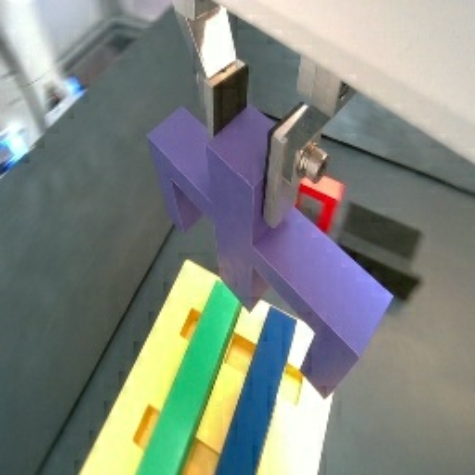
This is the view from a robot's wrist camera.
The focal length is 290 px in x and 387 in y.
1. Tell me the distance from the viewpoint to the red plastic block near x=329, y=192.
It's 46.4 centimetres away.
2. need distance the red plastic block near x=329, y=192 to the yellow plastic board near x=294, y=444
Around 28.3 centimetres, point to point.
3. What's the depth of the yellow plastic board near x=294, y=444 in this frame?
That's 31.7 centimetres.
